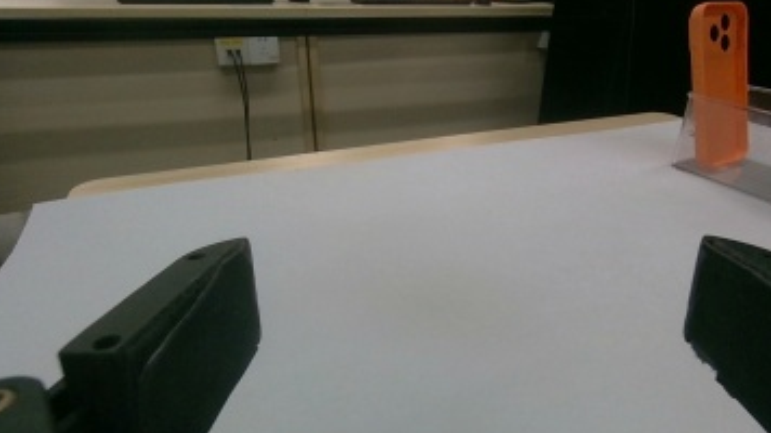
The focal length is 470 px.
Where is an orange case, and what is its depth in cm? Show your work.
Pixel: (720, 27)
Edges: (717, 3), (720, 165)
Size in the image = √((720 - 717)² + (165 - 3)²) = 162 px
Actual size ≈ 14.9 cm
Distance = focal length × actual size / size in the image = 470 × 14.9 / 162 = 43.2 cm
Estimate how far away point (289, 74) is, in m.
1.397
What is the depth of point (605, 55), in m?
1.379
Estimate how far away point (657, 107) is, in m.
1.335
